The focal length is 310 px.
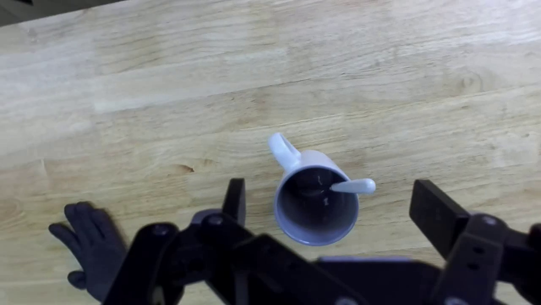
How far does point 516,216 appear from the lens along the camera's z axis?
418 mm

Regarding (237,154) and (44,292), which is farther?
(44,292)

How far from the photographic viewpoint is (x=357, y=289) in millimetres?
82

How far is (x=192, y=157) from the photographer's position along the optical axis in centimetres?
44.3

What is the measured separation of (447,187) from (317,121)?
198mm

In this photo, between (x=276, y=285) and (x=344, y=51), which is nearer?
(x=276, y=285)

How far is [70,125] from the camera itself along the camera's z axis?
0.45 meters

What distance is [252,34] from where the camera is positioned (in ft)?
1.32

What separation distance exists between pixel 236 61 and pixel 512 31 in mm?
341

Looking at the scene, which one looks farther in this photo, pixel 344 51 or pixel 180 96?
pixel 180 96

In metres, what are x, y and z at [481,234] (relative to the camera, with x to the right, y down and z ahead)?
(0.072, 0.027, 0.106)

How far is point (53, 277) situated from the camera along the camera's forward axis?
0.51 meters

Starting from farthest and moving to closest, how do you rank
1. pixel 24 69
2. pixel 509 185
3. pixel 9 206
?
pixel 9 206 → pixel 24 69 → pixel 509 185

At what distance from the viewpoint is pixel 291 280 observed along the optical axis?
0.08 meters

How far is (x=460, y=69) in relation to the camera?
1.275ft

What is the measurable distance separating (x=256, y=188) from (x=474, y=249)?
1.183 ft

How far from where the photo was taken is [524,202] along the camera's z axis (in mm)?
414

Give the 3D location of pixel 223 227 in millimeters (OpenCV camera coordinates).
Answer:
(-17, 26, 112)

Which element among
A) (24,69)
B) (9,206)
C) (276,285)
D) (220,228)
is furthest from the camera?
(9,206)

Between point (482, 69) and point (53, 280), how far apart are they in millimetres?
703

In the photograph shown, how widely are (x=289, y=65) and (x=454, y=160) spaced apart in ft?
0.82

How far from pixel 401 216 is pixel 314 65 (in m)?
0.24

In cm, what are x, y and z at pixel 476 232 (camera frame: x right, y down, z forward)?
(7.1, 2.7, 10.7)
